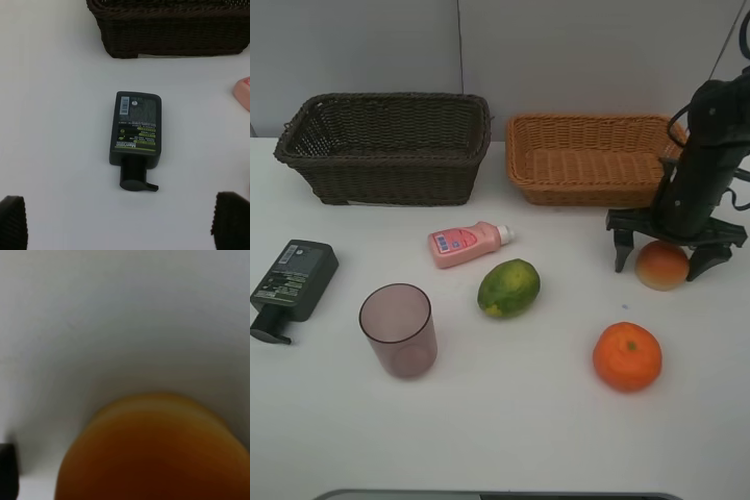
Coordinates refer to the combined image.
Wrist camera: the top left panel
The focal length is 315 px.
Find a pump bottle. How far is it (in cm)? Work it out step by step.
Pixel: (136, 129)
Endpoints: (111, 139), (161, 143)
Size in pixels = √((161 − 111)² + (143 − 139)²) = 50 px
Physical size ≈ 6.3 cm
Depth = focal length × physical size ÷ size in pixels = 315 × 6.3 ÷ 50 = 39.7 cm
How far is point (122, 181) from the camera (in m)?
0.37
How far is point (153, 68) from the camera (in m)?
0.52
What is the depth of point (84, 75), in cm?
50.2
